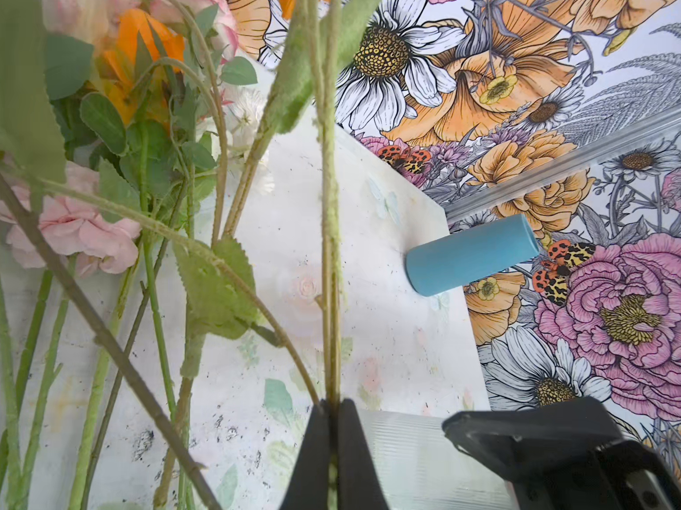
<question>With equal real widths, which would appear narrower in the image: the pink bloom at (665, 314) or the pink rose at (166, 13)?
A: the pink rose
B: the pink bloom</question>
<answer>B</answer>
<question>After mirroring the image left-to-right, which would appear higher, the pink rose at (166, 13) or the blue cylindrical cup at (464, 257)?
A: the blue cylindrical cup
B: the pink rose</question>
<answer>B</answer>
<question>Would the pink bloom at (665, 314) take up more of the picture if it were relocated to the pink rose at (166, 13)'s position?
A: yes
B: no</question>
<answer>A</answer>
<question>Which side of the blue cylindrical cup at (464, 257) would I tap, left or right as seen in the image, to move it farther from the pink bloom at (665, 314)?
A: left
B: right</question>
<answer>B</answer>
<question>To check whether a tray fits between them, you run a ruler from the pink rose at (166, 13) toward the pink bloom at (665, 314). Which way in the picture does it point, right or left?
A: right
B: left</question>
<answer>A</answer>
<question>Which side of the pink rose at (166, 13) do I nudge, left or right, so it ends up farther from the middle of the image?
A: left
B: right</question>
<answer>B</answer>
